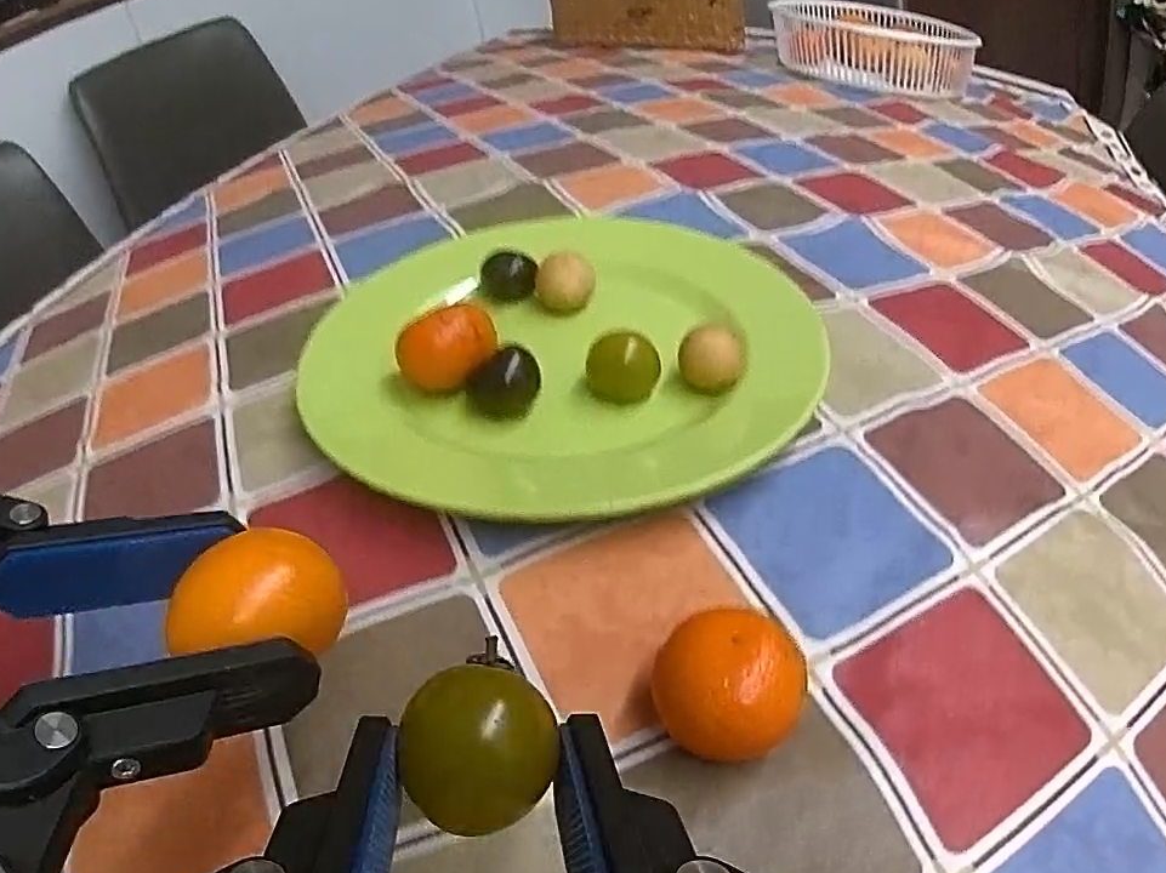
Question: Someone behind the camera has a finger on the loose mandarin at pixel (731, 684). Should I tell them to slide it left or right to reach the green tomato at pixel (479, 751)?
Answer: left

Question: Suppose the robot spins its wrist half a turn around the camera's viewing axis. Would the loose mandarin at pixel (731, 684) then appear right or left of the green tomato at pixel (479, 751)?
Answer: left

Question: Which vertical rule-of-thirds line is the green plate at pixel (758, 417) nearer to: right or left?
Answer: right

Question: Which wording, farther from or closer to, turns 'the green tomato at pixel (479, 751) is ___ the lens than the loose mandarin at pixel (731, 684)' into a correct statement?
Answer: closer to

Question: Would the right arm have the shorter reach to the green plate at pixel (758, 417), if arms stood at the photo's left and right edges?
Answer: yes

